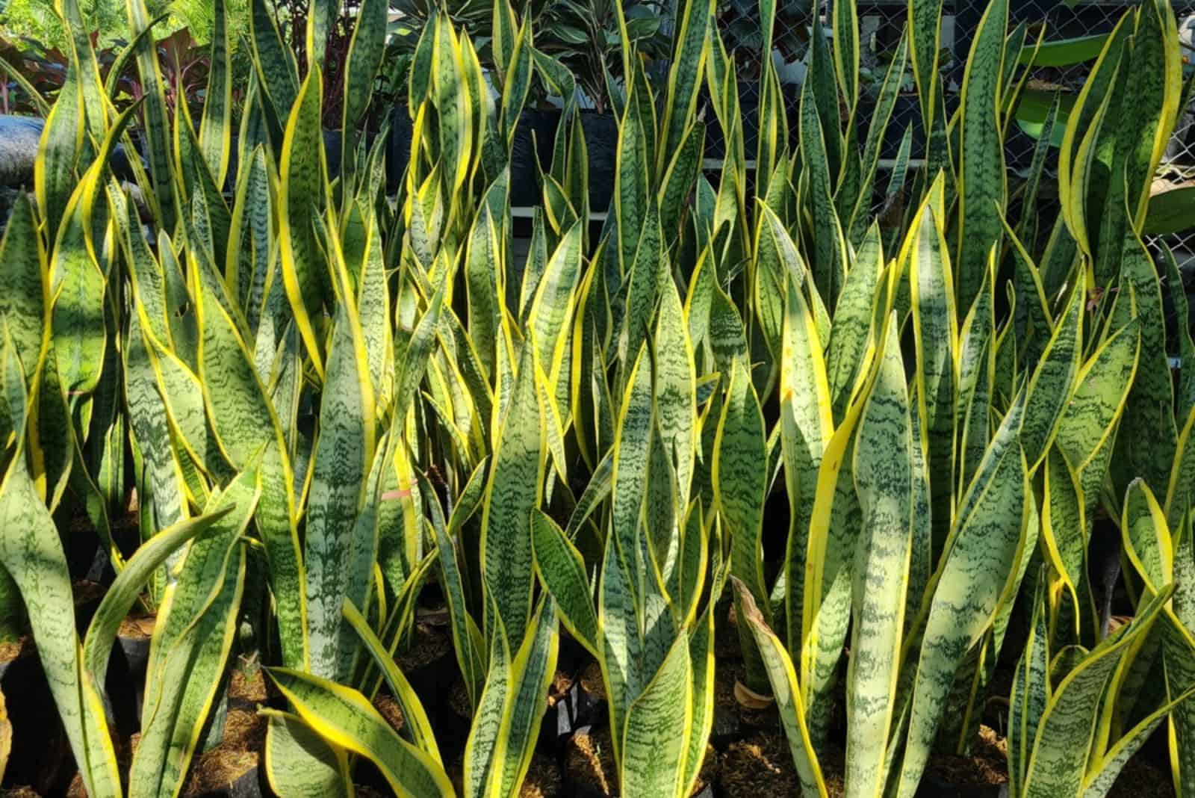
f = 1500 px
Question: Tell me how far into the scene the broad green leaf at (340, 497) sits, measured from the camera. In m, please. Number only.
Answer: 1.54

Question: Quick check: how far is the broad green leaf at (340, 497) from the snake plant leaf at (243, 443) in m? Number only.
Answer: 0.18

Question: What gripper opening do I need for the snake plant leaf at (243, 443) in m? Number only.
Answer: 0.06

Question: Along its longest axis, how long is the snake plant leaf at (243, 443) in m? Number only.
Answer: 0.42

